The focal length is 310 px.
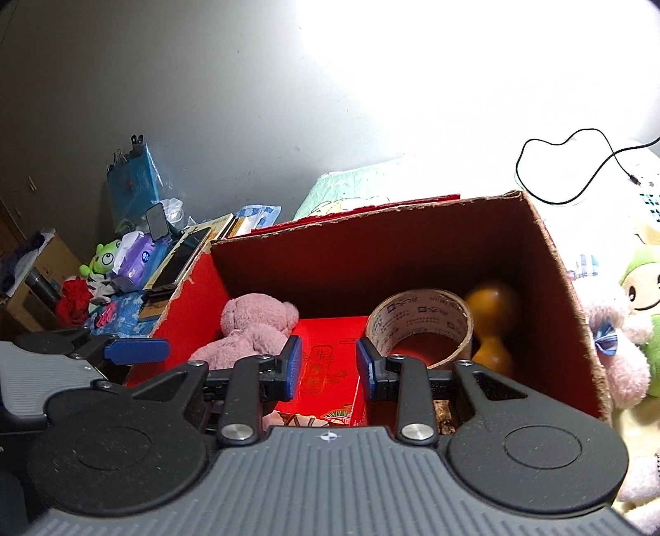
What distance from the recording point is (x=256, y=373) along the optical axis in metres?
0.085

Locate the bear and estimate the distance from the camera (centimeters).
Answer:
[252, 326], 24.3 centimeters

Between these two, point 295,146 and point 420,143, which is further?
point 295,146

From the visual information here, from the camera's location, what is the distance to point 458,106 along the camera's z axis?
481 mm

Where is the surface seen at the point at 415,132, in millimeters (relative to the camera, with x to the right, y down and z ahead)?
(165, -263, 540)

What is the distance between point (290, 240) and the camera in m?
0.263

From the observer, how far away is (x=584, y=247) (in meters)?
0.271

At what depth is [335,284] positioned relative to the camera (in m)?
0.282

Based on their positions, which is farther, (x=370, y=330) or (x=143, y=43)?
(x=143, y=43)

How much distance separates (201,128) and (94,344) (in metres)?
0.635

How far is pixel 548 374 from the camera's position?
151 mm

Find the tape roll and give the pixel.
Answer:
[425, 326]

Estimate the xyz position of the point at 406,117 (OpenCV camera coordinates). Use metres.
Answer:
(0.145, -0.287, 0.524)

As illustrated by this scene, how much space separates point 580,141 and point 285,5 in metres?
0.628

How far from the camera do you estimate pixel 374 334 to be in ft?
0.795

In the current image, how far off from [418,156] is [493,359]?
471mm

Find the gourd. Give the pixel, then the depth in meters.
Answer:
(493,326), 0.214 meters

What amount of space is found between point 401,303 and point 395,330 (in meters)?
0.030

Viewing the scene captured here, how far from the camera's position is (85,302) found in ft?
1.950

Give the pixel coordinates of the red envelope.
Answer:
(330, 351)

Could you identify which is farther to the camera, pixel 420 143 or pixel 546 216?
pixel 420 143
